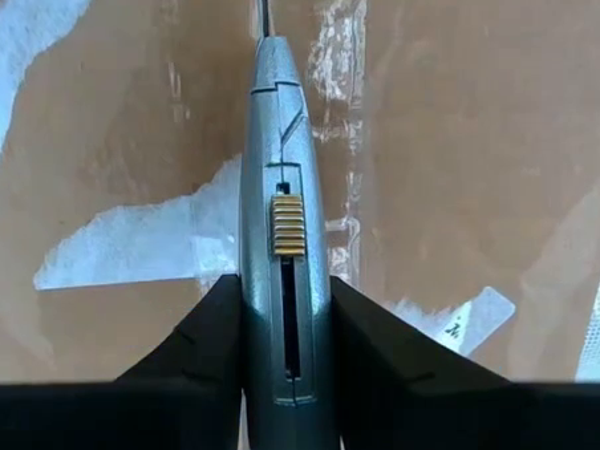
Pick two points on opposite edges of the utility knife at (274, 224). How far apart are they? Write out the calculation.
Actual span ≈ 1.8 cm
Endpoints: (240, 227), (325, 222)
Span in pixels = √((325 - 240)² + (227 - 222)²) = 85 px
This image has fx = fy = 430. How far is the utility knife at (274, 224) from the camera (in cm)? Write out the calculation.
Depth = focal length × actual span / span in pixels = 430 × 1.8 / 85 = 9.1 cm
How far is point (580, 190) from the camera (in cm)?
12.5
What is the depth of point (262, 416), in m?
0.08
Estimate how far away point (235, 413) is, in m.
0.07
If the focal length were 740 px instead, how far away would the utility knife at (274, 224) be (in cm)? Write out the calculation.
Depth = focal length × actual span / span in pixels = 740 × 1.8 / 85 = 15.7 cm
